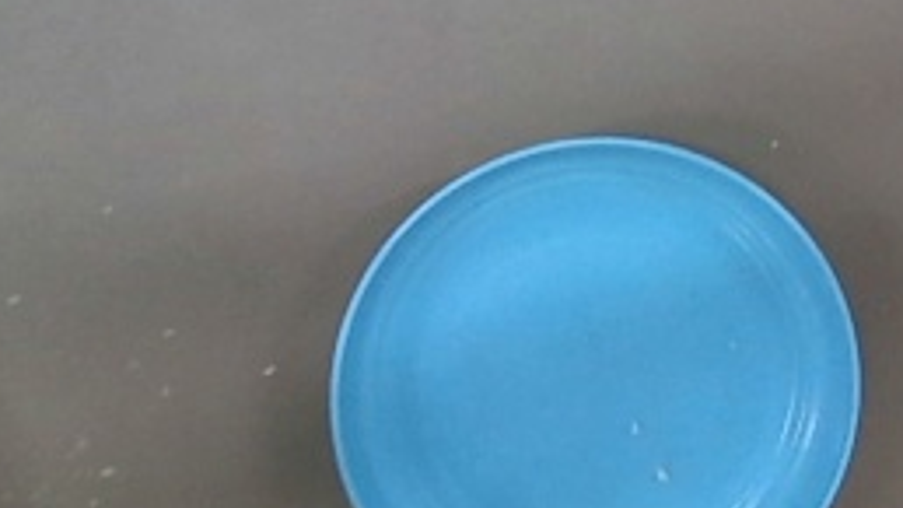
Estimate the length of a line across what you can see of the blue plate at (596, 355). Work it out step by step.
True size ≈ 19.9 cm
Edges: (334, 395), (859, 395)
Apparent size = 859 − 334 = 525 px
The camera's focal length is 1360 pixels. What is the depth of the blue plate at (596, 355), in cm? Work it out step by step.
Distance = focal length × true size ÷ apparent size = 1360 × 19.9 ÷ 525 = 51.6 cm
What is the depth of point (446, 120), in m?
0.512
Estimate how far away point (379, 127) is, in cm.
51.0
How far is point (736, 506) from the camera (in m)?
0.532
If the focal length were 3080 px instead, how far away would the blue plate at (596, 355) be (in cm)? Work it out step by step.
Distance = focal length × true size ÷ apparent size = 3080 × 19.9 ÷ 525 = 116.7 cm
